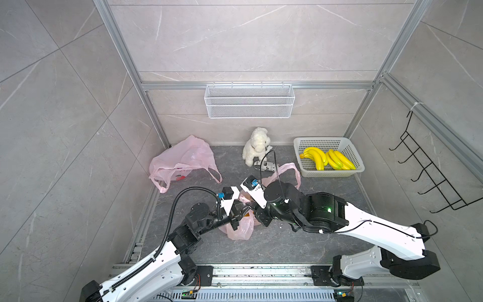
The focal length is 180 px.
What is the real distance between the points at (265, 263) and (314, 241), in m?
0.250
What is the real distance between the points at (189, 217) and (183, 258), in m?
0.129
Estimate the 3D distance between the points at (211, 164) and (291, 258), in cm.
62.5
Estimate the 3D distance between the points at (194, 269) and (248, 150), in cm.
64.4
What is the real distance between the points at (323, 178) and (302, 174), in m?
0.129
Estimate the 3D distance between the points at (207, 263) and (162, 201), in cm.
40.9
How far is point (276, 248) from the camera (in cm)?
82.4
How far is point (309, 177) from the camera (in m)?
1.064
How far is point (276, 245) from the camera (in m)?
0.834
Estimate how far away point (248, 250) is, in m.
0.818
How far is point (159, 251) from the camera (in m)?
0.499
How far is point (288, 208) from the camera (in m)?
0.415
